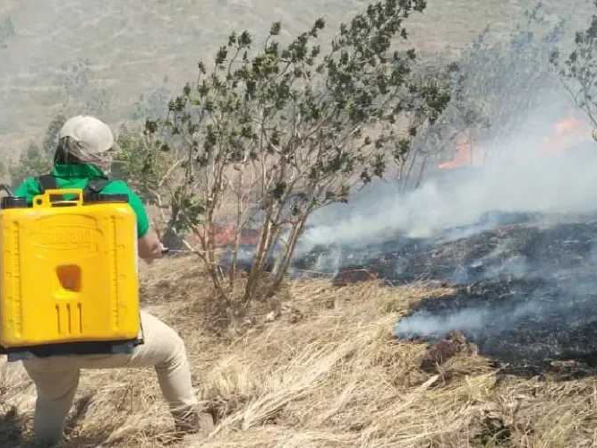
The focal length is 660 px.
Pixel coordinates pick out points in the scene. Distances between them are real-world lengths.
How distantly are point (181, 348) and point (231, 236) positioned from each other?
174 inches

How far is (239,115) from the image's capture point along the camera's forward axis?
4930 millimetres

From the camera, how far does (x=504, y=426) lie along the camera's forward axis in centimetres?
276

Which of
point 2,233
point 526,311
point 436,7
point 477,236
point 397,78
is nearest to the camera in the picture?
point 2,233

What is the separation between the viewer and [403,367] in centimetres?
365

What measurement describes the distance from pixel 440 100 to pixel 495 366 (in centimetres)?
244

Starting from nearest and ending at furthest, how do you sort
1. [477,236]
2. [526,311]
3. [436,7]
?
1. [526,311]
2. [477,236]
3. [436,7]

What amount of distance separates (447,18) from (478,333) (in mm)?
42693

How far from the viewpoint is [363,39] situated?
17.2ft

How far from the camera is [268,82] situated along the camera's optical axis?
16.0 feet

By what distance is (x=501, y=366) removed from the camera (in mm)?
3492

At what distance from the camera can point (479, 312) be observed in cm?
459

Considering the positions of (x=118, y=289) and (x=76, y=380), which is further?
(x=76, y=380)

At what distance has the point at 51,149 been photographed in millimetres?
18408

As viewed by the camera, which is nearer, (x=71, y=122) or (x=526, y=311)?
(x=71, y=122)

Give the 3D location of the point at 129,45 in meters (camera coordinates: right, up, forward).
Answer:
(-11.26, 11.89, 43.87)

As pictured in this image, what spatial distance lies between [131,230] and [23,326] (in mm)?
467

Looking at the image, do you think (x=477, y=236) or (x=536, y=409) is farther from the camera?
(x=477, y=236)

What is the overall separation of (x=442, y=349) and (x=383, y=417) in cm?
78

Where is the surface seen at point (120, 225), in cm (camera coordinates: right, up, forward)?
(-59, 0, 218)

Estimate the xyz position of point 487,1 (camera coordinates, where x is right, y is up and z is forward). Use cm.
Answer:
(1291, 1521, 4527)

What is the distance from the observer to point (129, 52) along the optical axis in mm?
42561

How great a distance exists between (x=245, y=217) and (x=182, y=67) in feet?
119
